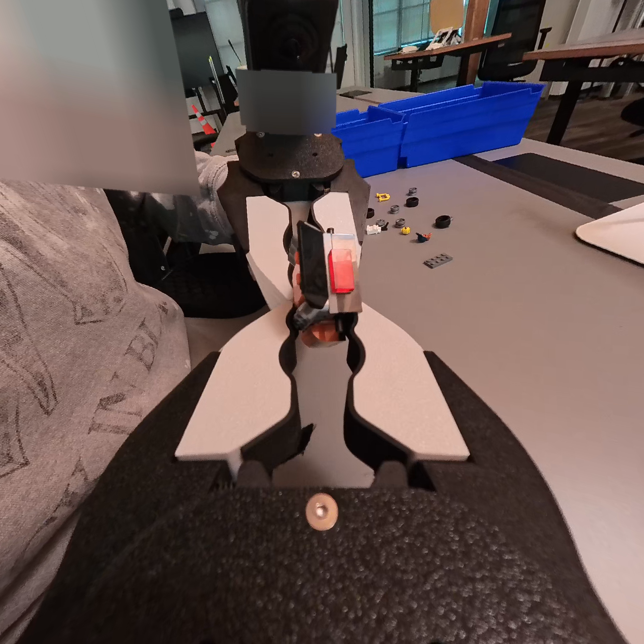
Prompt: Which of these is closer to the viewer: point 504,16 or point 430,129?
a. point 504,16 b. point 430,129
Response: b.

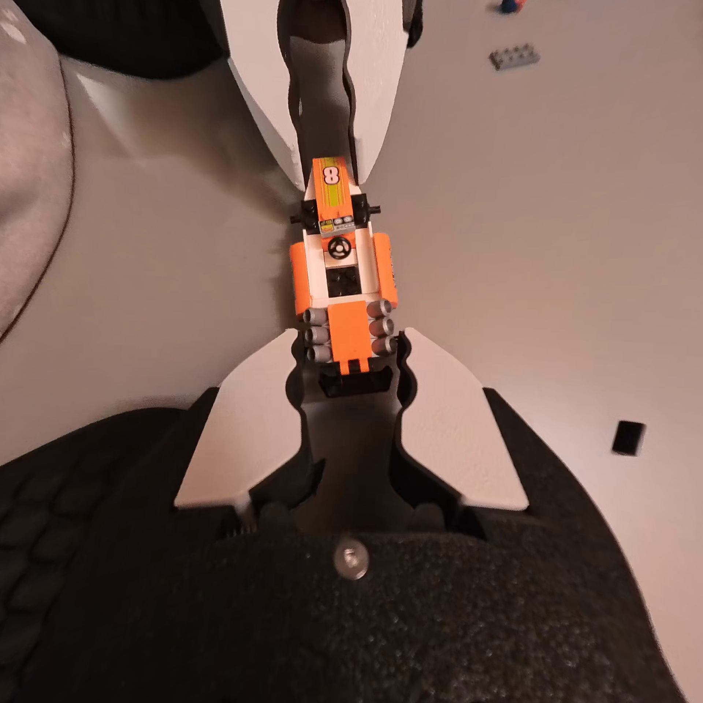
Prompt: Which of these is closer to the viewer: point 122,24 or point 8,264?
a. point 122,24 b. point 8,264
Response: b.

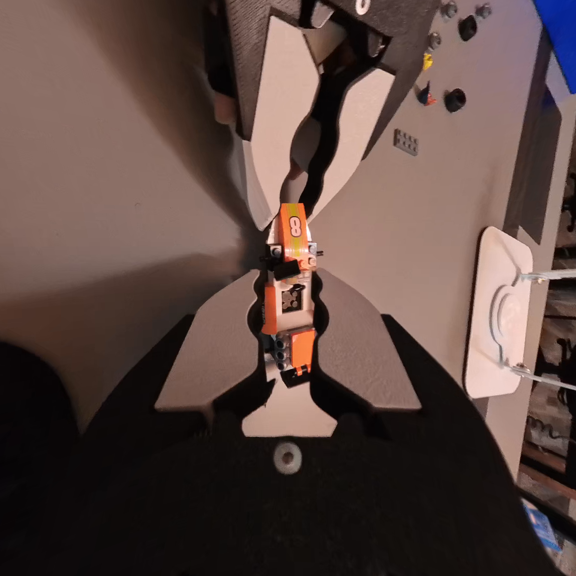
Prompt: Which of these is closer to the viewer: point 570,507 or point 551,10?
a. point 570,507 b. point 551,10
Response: b.

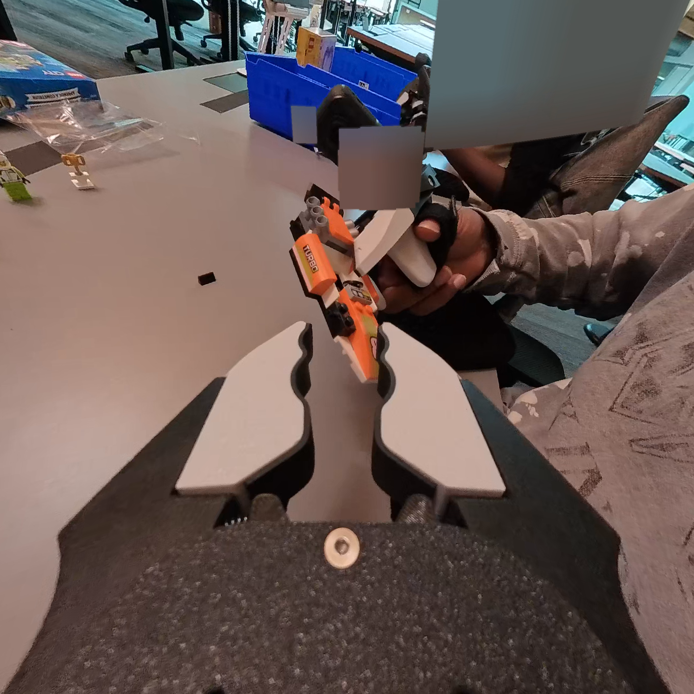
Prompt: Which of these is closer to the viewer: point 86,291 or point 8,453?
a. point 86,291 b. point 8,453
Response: b.

